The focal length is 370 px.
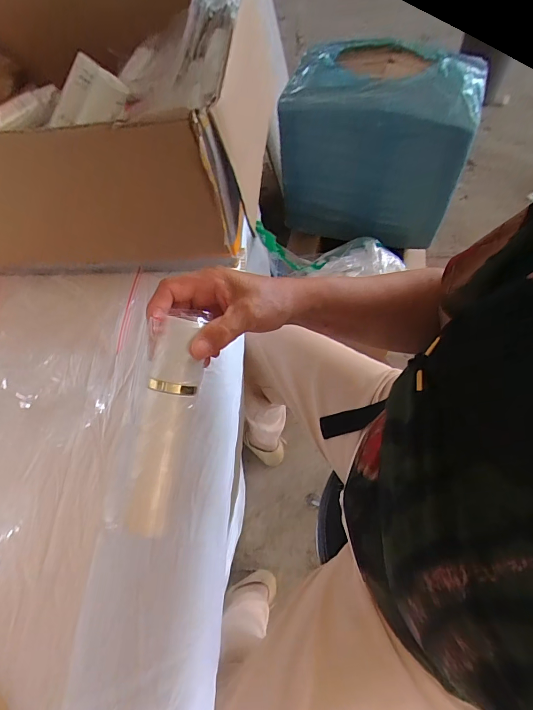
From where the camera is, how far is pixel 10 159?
376 millimetres

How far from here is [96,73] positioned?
0.47m

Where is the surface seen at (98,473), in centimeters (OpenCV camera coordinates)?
(-17.9, 12.7, 40.0)

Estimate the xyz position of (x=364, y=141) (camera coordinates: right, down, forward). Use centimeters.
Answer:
(23.0, -49.9, 87.1)

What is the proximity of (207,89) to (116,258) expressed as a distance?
0.824 ft

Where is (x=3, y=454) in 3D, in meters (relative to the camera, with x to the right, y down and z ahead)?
(-0.282, 0.106, 0.400)

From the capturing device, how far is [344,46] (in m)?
0.88

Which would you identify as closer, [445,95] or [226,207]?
[226,207]

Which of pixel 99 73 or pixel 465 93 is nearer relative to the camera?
pixel 99 73

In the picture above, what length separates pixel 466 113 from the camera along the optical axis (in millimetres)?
805

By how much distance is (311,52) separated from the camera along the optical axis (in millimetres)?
884

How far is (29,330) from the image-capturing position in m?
0.50

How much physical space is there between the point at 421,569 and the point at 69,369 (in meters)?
0.43

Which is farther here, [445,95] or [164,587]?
[445,95]

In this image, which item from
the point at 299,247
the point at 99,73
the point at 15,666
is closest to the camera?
the point at 15,666

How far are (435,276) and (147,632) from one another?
0.44 m

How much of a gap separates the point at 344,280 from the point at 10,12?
105.1 centimetres

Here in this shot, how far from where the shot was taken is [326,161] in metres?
0.95

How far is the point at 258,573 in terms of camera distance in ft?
2.87

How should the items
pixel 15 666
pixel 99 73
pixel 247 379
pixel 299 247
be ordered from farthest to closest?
pixel 299 247, pixel 247 379, pixel 99 73, pixel 15 666

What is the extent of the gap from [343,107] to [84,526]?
906mm

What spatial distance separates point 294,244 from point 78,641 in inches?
39.29

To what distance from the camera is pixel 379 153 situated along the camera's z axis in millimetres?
897
